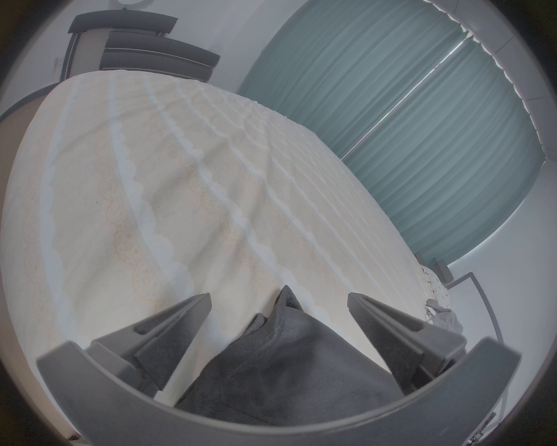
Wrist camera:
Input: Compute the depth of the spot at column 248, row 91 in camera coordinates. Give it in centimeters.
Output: approx. 152.7 cm
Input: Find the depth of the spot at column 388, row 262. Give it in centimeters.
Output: approx. 36.5 cm
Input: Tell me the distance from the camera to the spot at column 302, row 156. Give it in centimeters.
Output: approx. 40.9 cm
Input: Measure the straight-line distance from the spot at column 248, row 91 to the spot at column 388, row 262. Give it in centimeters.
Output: approx. 225.1 cm
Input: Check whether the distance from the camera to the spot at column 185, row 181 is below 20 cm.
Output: yep
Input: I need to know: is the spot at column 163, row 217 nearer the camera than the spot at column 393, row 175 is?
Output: yep
